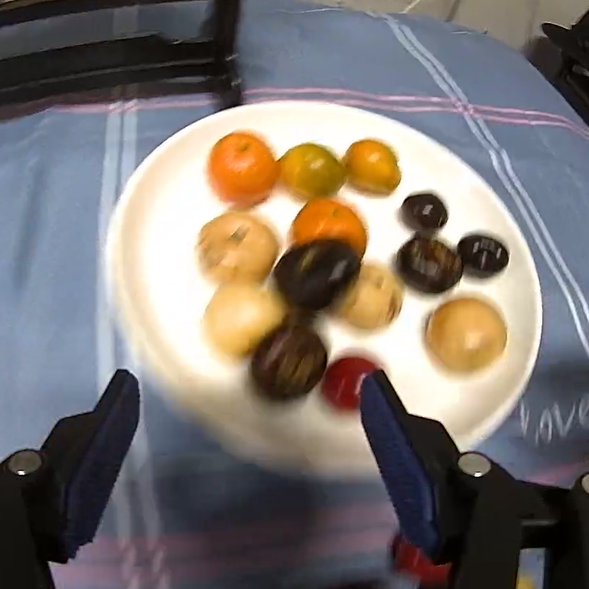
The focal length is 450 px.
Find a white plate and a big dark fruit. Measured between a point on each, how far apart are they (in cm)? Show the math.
White plate: pixel (157, 284), depth ~ 23.5 cm
Big dark fruit: pixel (314, 274), depth ~ 19.7 cm
Difference in the image plane ~ 7.8 cm
Depth difference = 23.5 - 19.7 = 3.8 cm
Straight-line distance = sqrt(difference in the image plane**2 + depth difference**2) = sqrt(7.8**2 + 3.8**2) = 8.7 cm
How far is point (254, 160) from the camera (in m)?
0.262
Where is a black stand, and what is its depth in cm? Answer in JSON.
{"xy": [101, 66], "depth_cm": 30.8}
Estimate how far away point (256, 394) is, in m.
0.192
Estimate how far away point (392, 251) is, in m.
0.274
